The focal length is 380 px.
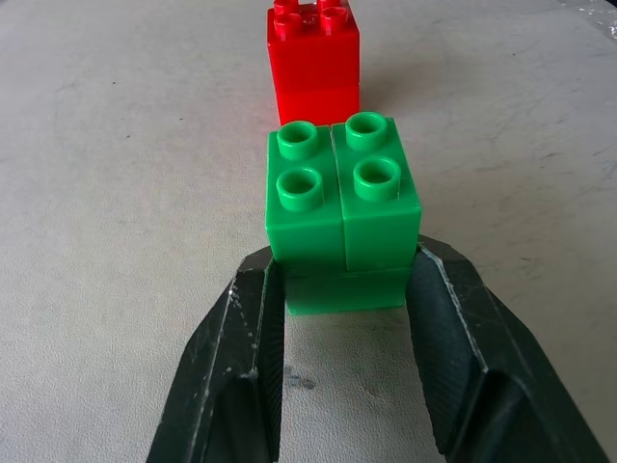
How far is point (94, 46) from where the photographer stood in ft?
0.741

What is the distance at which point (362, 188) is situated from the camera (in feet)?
0.259

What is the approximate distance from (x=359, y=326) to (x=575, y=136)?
11.8 cm

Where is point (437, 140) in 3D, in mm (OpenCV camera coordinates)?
(51, -37, 151)

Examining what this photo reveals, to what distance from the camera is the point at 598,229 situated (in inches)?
4.63

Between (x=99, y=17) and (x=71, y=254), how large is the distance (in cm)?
19.9

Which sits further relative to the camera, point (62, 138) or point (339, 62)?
point (62, 138)

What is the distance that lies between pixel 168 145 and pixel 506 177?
136 mm

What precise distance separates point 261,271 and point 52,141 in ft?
0.496

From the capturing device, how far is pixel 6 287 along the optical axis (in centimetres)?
12.3

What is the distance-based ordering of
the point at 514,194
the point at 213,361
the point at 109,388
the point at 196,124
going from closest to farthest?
the point at 213,361
the point at 109,388
the point at 514,194
the point at 196,124

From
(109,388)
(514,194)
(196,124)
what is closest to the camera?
(109,388)

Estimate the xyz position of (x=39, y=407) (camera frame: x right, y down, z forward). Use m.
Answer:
(-0.072, 0.046, 0.099)

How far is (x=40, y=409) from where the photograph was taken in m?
0.099

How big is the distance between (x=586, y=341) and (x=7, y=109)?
261 mm

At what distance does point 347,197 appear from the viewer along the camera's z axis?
3.20 inches

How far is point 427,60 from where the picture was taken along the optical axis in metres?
0.186

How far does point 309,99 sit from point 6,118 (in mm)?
157

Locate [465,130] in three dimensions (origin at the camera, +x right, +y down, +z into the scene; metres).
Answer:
(0.063, -0.041, 0.153)

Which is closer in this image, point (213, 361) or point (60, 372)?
point (213, 361)

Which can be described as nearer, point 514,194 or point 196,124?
point 514,194

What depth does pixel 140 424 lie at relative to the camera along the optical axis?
0.095 metres

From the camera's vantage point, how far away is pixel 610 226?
118 mm
